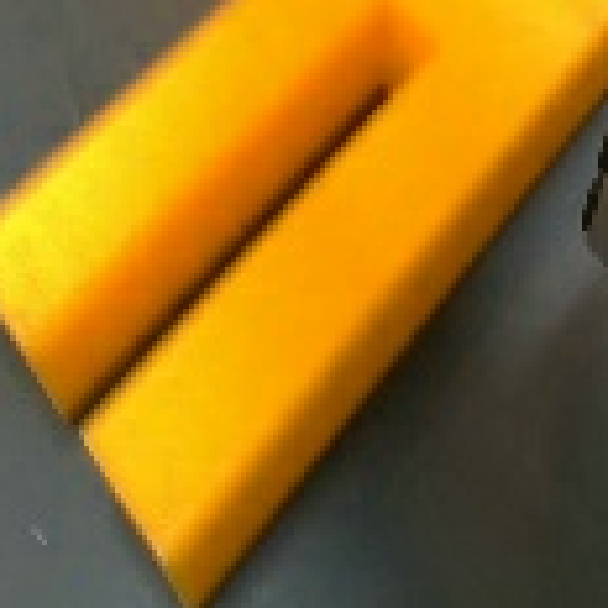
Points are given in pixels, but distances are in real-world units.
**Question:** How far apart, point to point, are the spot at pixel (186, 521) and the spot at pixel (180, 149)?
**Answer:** About 0.046 m

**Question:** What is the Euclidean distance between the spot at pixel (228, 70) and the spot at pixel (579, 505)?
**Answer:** About 0.078 m

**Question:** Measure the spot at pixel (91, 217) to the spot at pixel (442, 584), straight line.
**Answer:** About 0.068 m

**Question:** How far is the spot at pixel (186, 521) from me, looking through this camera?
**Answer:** About 0.112 m

